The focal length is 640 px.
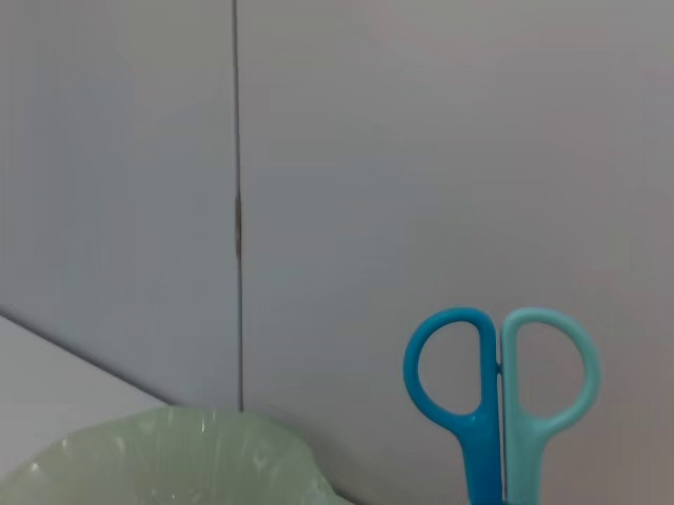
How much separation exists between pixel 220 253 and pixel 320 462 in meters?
0.18

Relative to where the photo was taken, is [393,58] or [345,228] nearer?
[393,58]

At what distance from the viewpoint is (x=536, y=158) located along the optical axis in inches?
13.07

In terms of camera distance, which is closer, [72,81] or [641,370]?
[641,370]

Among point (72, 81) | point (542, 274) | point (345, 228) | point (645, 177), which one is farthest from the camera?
point (72, 81)

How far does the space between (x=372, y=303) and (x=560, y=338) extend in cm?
12.1

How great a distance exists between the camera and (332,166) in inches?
15.98

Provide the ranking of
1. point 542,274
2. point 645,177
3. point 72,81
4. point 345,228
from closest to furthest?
point 645,177
point 542,274
point 345,228
point 72,81

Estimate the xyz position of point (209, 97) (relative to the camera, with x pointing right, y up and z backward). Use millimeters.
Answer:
(-94, 110, -448)

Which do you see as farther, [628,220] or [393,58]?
[393,58]

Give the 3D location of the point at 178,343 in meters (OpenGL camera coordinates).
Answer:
(-0.144, -0.078, -0.555)

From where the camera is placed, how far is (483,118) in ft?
1.12

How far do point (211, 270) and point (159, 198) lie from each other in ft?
0.24

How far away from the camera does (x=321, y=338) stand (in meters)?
0.46

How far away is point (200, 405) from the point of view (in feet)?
1.85

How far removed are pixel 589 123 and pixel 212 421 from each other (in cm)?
33.0

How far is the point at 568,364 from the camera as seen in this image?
357 millimetres

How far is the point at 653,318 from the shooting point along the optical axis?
324mm

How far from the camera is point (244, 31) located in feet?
1.35

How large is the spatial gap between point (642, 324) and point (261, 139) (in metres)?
0.26

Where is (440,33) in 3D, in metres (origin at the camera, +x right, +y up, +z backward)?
(0.051, 0.117, -0.341)

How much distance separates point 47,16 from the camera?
1.700 ft

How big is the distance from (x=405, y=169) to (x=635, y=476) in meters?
0.21
